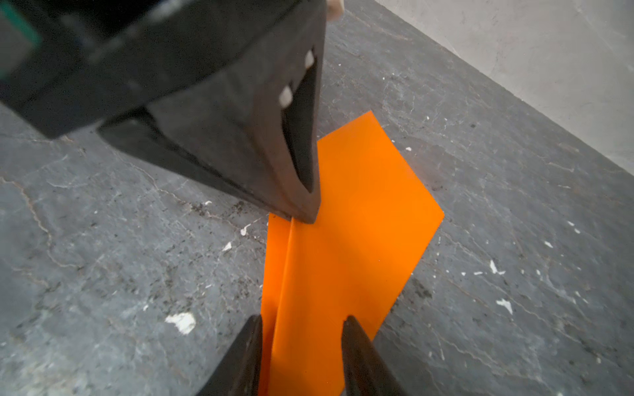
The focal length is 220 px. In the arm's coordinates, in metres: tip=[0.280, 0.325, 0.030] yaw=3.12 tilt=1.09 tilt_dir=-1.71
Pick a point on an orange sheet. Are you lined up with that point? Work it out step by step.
Orange sheet: pixel (340, 264)
Spot straight below the gripper: (294, 329)
Error right in the image ≈ 0.026 m
Error up in the image ≈ 0.032 m
Image right, in the arm's axes = (cos(yaw), sin(yaw)) = (cos(3.12), sin(3.12)) = (-1.000, 0.022)
Image up, in the arm's axes = (-sin(yaw), cos(yaw)) = (-0.022, -1.000)
Move = error right * image right + error up * image up = 0.026 * (-1.000, 0.022) + 0.032 * (-0.022, -1.000) = (-0.027, -0.031) m
Goal = tip + move = (0.280, 0.325) + (-0.027, -0.031) = (0.253, 0.294) m
Length of the move = sqrt((-0.027)^2 + (-0.031)^2) = 0.041 m
Lined up (within 0.02 m)? 0.041 >= 0.02, so no
